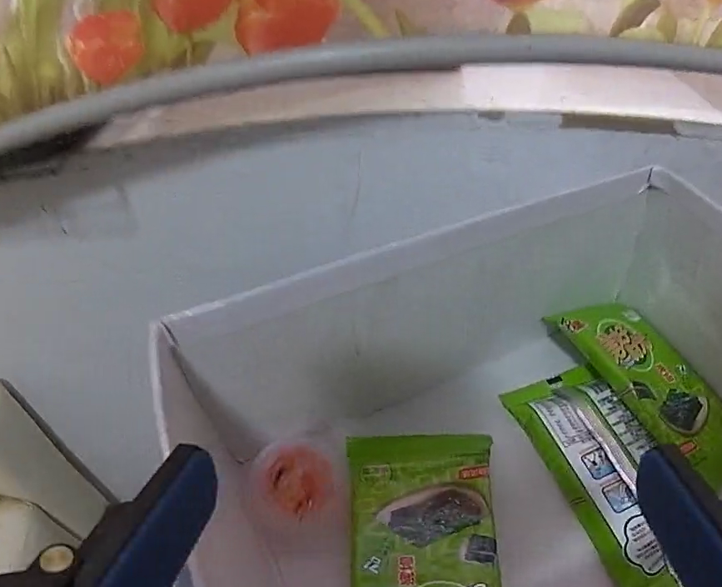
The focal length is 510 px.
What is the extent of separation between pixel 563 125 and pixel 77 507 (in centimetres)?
79.9

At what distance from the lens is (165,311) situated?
1.419 feet

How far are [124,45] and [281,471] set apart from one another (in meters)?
0.246

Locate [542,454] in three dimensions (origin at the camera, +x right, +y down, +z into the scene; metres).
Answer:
(0.097, 0.089, 0.257)

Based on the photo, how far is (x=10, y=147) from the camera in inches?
10.28

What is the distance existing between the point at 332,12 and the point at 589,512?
29.1cm

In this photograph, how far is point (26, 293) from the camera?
42.6 centimetres

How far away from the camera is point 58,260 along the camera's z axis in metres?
0.399

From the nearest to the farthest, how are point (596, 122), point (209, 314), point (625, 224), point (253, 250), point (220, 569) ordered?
point (220, 569)
point (209, 314)
point (625, 224)
point (596, 122)
point (253, 250)

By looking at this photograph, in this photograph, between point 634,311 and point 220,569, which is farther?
point 634,311

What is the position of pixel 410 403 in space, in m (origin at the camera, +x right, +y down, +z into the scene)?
(0.028, 0.065, 0.296)

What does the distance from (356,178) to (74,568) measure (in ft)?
1.001

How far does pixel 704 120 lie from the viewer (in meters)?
0.290

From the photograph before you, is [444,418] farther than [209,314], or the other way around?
[444,418]

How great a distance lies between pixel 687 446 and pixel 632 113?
0.720 feet

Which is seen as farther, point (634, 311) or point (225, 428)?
point (634, 311)

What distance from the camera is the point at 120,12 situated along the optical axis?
0.229 m

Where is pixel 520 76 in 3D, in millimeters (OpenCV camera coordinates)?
(113, -160, 338)

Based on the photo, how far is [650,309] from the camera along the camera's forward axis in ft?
0.986

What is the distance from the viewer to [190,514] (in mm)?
95

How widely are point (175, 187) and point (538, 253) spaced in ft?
0.831

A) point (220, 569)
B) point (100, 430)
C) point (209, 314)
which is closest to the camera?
point (220, 569)

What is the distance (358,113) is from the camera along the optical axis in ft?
1.028
